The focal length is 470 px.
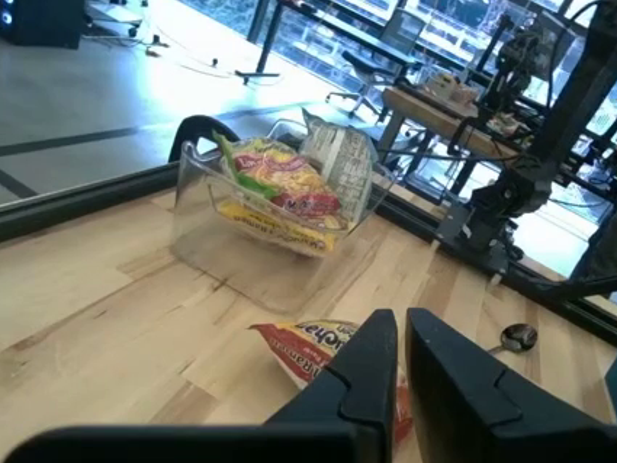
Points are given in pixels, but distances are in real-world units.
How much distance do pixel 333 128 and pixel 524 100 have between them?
1.918 metres

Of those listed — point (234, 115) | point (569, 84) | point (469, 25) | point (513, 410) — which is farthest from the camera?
point (469, 25)

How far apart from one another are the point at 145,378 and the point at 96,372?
32 mm

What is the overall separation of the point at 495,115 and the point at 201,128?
180.6cm

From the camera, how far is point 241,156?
0.493 m

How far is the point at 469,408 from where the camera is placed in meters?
0.060

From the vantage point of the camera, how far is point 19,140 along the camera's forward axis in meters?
2.295

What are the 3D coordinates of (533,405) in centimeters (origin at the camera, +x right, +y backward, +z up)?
(3.0, -5.9, -2.3)

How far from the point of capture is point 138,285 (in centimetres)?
42.4

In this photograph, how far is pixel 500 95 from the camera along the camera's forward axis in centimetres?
217.4

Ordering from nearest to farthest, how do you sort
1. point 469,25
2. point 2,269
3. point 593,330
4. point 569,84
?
point 2,269
point 569,84
point 593,330
point 469,25

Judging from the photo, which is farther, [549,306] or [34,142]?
[34,142]

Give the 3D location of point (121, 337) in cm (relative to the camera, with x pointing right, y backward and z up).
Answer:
(-13.9, -36.7, -8.0)

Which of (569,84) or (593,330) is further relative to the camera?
(593,330)

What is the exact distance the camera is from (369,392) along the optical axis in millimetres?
65

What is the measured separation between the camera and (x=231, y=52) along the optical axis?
507.2 centimetres

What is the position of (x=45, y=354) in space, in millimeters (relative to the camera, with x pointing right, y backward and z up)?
(-175, -333, -83)

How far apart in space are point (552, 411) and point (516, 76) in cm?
246.8

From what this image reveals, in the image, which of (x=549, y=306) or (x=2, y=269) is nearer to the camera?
(x=2, y=269)

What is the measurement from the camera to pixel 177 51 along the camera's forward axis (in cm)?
460.4

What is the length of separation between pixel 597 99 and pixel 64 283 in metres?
0.645

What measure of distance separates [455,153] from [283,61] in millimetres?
3477

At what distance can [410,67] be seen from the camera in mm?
4455
